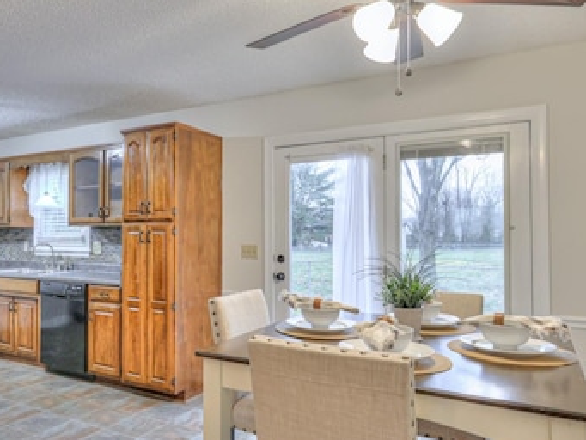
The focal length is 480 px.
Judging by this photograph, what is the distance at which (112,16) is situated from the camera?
2.46 m

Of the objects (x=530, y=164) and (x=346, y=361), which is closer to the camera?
(x=346, y=361)

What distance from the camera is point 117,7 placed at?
2.37 metres

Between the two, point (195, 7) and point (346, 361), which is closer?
point (346, 361)

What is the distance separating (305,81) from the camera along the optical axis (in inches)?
148

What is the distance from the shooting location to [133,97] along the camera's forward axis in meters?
3.96

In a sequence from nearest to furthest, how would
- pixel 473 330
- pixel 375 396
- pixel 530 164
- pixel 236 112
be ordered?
pixel 375 396
pixel 473 330
pixel 530 164
pixel 236 112

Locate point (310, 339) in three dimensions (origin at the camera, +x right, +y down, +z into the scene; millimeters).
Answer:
(56, 473, 1923)

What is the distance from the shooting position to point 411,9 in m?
1.87

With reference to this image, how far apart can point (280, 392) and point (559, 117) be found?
271cm

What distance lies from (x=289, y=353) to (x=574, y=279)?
2.50 metres

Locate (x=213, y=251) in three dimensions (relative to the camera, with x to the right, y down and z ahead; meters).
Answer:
(-0.70, 0.28, 4.09)

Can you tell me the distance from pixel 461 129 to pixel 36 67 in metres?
2.93

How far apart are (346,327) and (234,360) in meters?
0.58

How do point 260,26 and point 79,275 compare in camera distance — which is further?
point 79,275

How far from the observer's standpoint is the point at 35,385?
12.7 ft

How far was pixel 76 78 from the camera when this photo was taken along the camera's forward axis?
3.40 metres

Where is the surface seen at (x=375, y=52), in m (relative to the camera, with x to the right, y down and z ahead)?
(0.32, -0.68, 2.04)

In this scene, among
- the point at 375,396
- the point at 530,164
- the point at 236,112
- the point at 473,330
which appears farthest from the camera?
the point at 236,112

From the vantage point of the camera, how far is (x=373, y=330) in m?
1.61

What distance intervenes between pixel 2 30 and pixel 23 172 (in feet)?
9.43

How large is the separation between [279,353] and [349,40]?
220cm

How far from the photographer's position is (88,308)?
403cm
